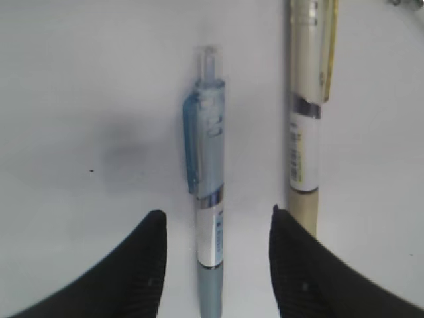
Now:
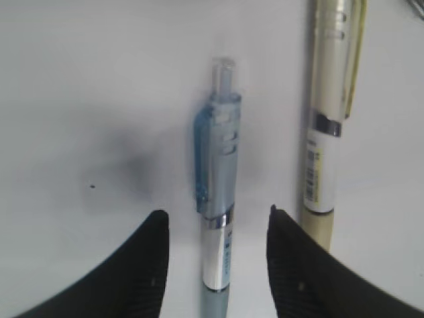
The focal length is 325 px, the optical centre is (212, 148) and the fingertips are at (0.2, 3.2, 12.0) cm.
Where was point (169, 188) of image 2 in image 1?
[163, 171]
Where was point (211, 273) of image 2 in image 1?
[205, 251]
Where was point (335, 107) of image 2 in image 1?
[313, 90]
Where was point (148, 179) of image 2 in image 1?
[144, 163]
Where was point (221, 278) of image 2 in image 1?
[215, 255]
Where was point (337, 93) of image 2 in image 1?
[315, 77]
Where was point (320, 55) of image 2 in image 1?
[296, 42]
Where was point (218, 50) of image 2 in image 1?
[202, 40]
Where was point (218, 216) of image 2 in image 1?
[209, 195]
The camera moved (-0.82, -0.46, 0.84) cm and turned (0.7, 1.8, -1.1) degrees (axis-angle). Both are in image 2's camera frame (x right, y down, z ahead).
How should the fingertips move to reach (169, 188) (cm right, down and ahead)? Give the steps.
In image 1: (163, 171)
Lens distortion: small
Corrected for the turn = (163, 171) rotated by (-0.7, -1.8, 1.1) degrees = (152, 174)
Parallax in x = 152 - 169 = -17 px
Pixels from centre = 152 - 212 = -60 px
Depth = (focal length * move right - pixels from centre * move ahead) / parallax = (325 * (-0.82) - (-60) * 0.84) / (-17) = (-266.5 - (-50.4)) / (-17) = -216.1 / (-17) = 12.7 cm
Right of the camera = (x - centre x) * depth / focal length = (169 - 212) * 12.7 / 325 = -1.7 cm
Down from the camera = (y - centre y) * depth / focal length = (188 - 148) * 12.7 / 325 = 1.6 cm
From the fingertips = (right, down, depth) - fingertips = (-1.7, 1.6, 12.7) - (0.2, 3.2, 12.0) = (-1.9, -1.6, 0.7) cm
Is that point where the fingertips would close? maybe
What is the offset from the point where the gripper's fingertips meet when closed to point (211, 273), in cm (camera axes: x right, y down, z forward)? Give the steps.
In image 1: (205, 251)
Lens distortion: small
Corrected for the turn = (205, 251) rotated by (-0.7, -1.8, 1.1) degrees = (193, 255)
Parallax in x = 193 - 211 = -18 px
Pixels from centre = 193 - 212 = -19 px
Depth = (focal length * move right - pixels from centre * move ahead) / parallax = (325 * (-0.82) - (-19) * 0.84) / (-18) = (-266.5 - (-15.96)) / (-18) = -250.54 / (-18) = 13.9 cm
Right of the camera = (x - centre x) * depth / focal length = (211 - 212) * 13.9 / 325 = 0.0 cm
Down from the camera = (y - centre y) * depth / focal length = (273 - 148) * 13.9 / 325 = 5.3 cm
From the fingertips = (right, down, depth) - fingertips = (0.0, 5.3, 13.9) - (0.2, 3.2, 12.0) = (-0.2, 2.1, 1.9) cm
Is that point where the fingertips would close? no
